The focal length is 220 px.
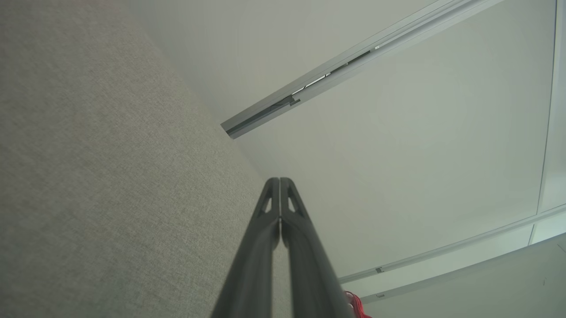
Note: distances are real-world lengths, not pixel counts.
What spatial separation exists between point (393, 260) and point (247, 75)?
1069 millimetres

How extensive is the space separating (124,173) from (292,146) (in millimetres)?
608

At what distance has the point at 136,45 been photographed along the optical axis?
269 mm

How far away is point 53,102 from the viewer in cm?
14.5

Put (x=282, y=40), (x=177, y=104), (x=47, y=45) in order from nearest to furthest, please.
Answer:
(x=47, y=45) → (x=177, y=104) → (x=282, y=40)

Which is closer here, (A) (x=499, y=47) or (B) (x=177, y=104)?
(B) (x=177, y=104)

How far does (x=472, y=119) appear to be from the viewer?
2.275 ft

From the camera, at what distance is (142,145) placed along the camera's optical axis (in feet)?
0.661

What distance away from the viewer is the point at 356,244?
1.005 metres

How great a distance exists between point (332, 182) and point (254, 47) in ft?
1.746

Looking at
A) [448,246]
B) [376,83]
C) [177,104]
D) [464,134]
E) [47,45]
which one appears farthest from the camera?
[448,246]

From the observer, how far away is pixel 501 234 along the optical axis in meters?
0.962

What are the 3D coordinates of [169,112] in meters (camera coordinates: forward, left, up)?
(0.265, 0.141, 0.070)

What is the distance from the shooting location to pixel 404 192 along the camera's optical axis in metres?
0.853

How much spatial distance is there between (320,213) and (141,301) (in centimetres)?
81.2

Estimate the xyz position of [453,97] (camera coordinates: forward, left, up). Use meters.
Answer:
(0.659, -0.532, 0.225)

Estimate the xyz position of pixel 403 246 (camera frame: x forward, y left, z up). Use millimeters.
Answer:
(1009, -564, -363)

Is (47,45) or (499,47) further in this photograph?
(499,47)

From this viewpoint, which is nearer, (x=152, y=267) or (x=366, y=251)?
(x=152, y=267)

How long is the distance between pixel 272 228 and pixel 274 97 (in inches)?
24.74

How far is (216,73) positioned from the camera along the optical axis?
60.6 cm

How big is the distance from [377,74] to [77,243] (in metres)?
0.728

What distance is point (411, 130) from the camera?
0.722 metres
